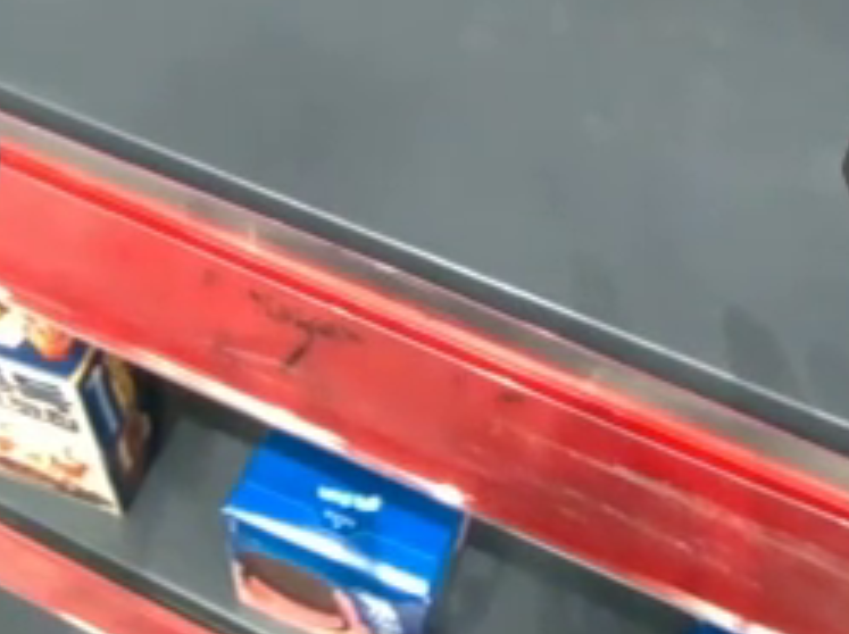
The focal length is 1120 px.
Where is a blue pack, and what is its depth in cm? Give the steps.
Location: (342, 543)
Edges: (230, 505), (439, 597)
Span in pixels = sqrt((439 - 230)^2 + (597 - 505)^2) = 228 px
Physical span: about 9.3 cm
Distance = focal length * physical span / span in pixels = 1120 * 9.3 / 228 = 45.7 cm
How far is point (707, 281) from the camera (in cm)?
25.9
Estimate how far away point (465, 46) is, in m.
0.293
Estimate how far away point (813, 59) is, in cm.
30.2
